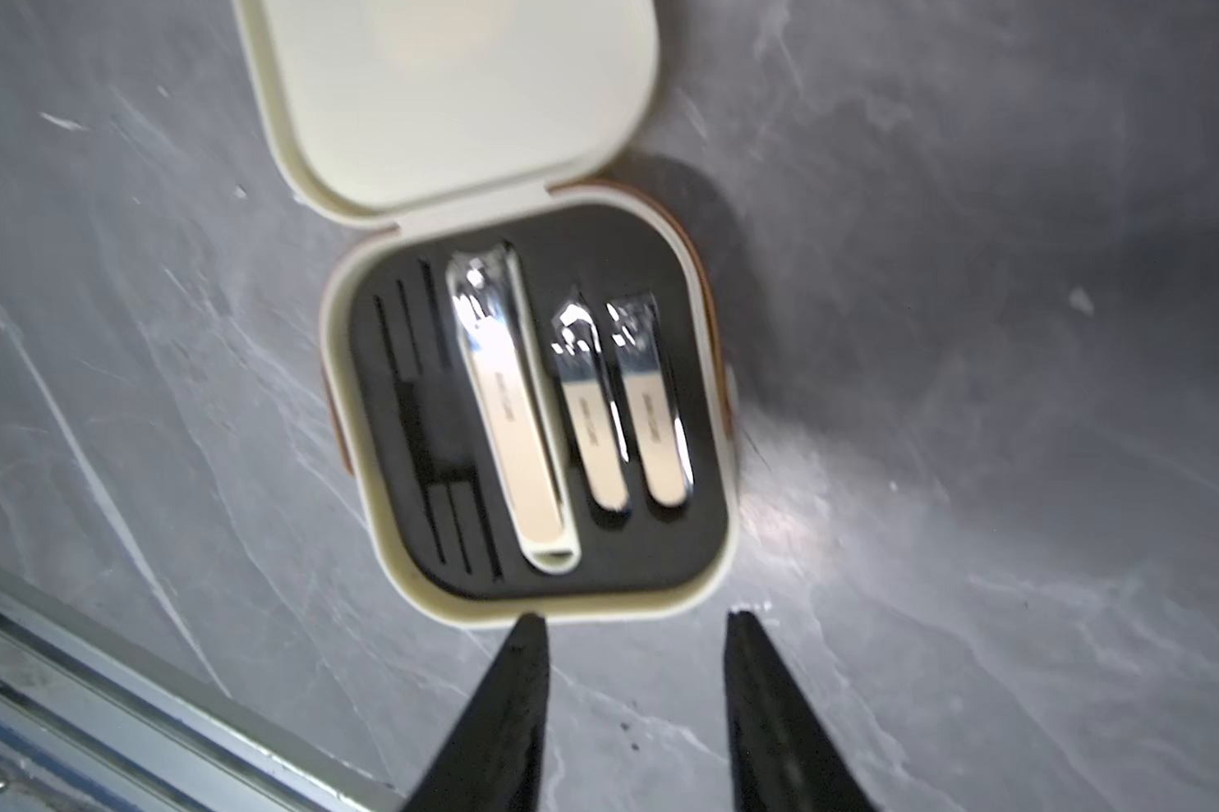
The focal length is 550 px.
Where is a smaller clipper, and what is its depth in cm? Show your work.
Location: (658, 428)
Opposite edges: (628, 298), (675, 505)
Apparent size = √((675 − 628)² + (505 − 298)²) = 212 px
Real size ≈ 5.1 cm
Depth = focal length × real size / apparent size = 550 × 5.1 / 212 = 13.2 cm
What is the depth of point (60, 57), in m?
0.177
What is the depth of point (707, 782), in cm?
17.3
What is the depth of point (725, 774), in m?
0.171
